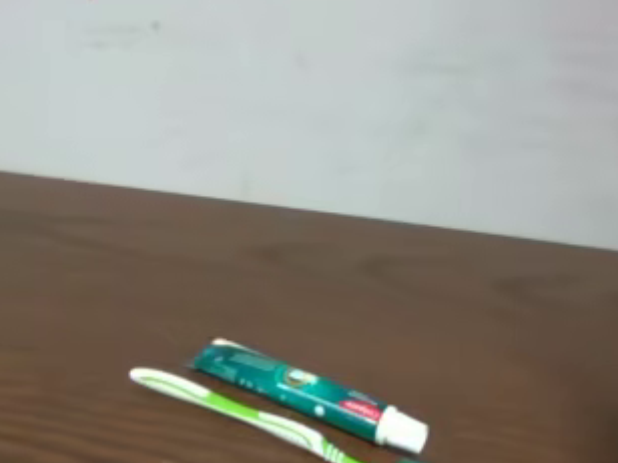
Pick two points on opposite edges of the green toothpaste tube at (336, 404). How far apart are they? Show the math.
Real size ≈ 14.2 cm
Opposite edges: (202, 349), (425, 441)
Apparent size = √((425 − 202)² + (441 − 349)²) = 241 px
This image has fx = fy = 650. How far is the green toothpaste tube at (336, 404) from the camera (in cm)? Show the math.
Depth = focal length × real size ÷ apparent size = 650 × 14.2 ÷ 241 = 38.3 cm
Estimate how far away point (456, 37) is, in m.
0.531
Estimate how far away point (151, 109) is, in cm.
57.8
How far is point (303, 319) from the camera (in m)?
0.454
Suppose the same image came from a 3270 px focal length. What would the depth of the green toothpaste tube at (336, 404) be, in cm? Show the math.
Depth = focal length × real size ÷ apparent size = 3270 × 14.2 ÷ 241 = 192.7 cm
